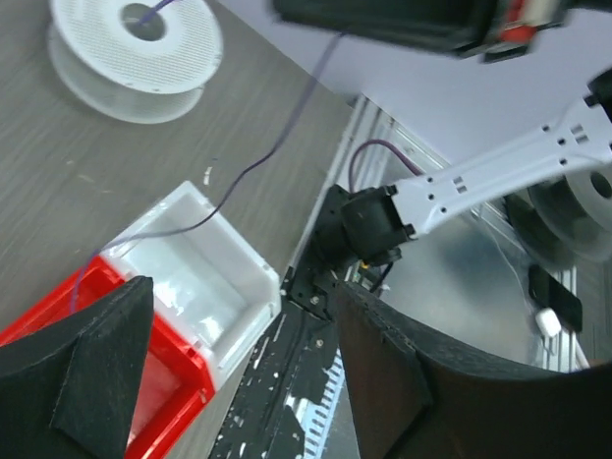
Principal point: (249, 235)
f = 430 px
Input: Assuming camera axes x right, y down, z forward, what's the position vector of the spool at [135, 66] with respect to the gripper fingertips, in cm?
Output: -12.6, -20.7, 32.4
